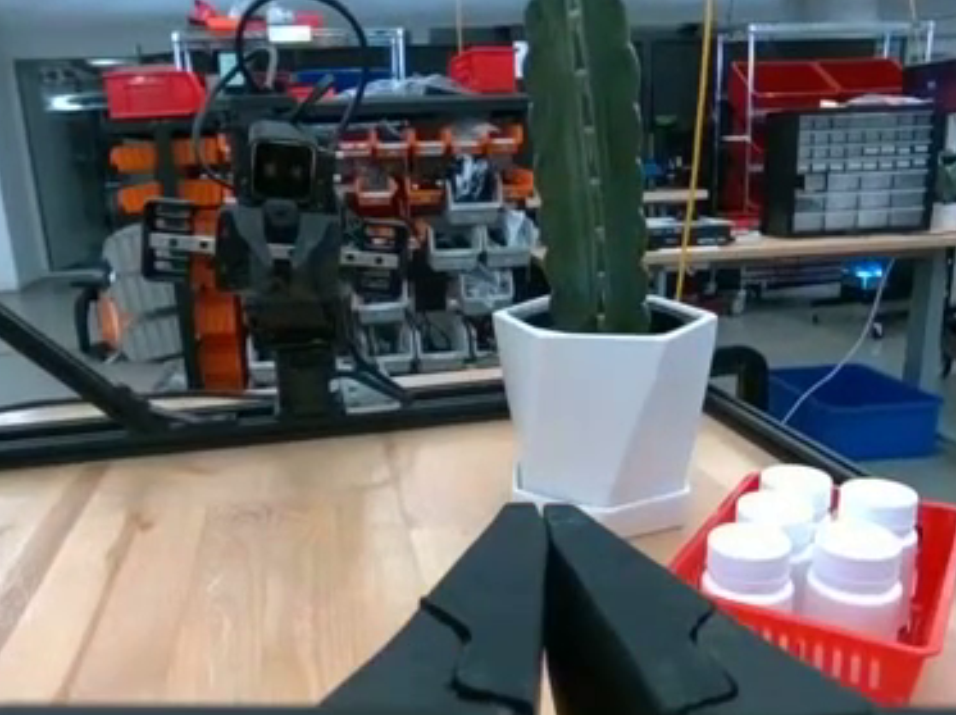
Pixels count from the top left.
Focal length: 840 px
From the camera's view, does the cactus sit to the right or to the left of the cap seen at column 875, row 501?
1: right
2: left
2

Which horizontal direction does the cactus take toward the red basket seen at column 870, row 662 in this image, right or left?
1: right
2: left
1

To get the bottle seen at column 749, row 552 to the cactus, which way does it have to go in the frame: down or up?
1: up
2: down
1

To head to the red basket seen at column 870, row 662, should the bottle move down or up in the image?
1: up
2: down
2

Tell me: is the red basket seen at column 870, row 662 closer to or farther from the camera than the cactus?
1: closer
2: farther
1

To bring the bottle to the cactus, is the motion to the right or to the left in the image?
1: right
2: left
2

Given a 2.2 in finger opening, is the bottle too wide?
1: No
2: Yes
1

